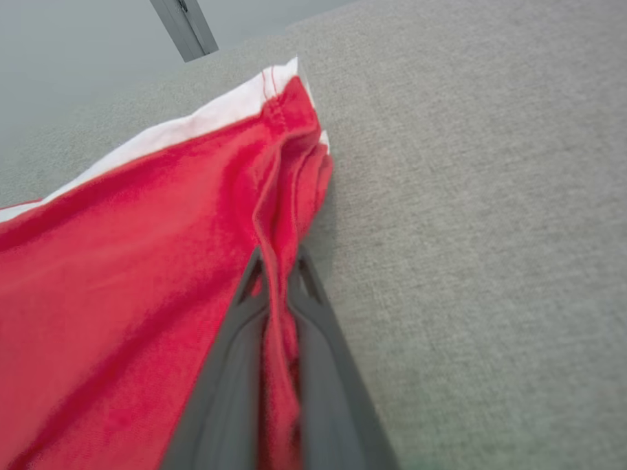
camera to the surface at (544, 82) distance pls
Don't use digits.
one hundred fifty-eight millimetres
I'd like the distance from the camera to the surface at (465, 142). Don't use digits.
one hundred forty-seven millimetres
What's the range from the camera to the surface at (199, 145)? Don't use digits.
one hundred fifty-seven millimetres
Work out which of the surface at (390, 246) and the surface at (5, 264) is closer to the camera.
the surface at (390, 246)
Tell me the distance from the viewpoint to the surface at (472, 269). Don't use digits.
one hundred sixteen millimetres
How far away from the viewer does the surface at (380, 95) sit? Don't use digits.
one hundred seventy-eight millimetres
